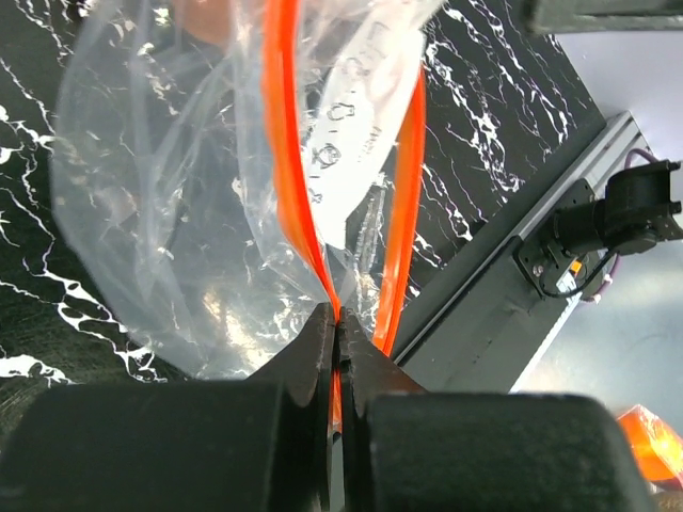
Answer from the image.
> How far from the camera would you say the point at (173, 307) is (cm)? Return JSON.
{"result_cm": 34.6}
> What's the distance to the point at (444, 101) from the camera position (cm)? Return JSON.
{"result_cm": 51.1}
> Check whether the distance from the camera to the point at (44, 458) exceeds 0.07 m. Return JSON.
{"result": false}
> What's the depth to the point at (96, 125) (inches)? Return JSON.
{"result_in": 13.2}
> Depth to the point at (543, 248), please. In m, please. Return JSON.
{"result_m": 0.533}
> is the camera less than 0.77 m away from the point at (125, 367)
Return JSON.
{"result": true}
